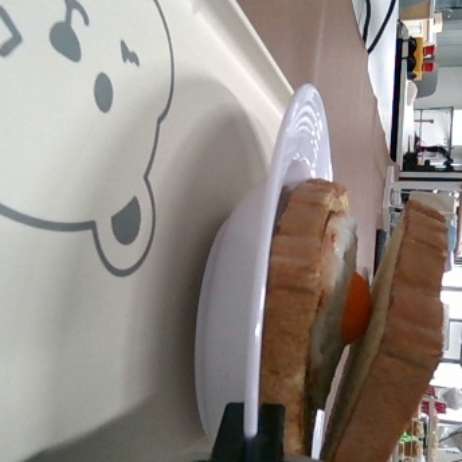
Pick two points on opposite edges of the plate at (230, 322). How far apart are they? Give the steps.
True size ≈ 13.4 cm
Edge pixels: (206, 432), (310, 85)
Size in the image = √((310 - 206)² + (432 - 85)²) = 362 px
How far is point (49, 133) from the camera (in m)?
0.125
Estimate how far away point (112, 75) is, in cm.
14.8
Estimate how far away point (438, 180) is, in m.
1.223
